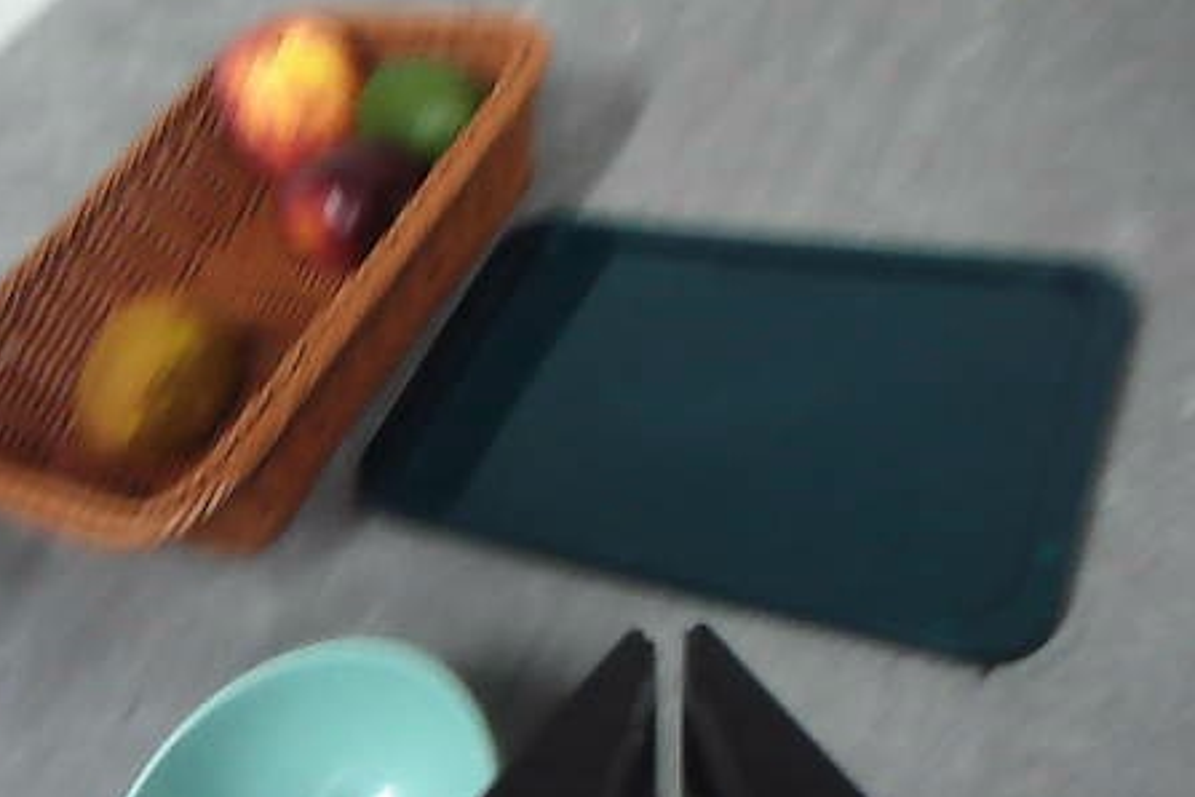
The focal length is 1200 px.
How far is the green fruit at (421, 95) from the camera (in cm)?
53.9
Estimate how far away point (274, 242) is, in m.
0.584
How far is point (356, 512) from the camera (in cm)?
46.9
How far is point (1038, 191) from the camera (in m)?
0.470
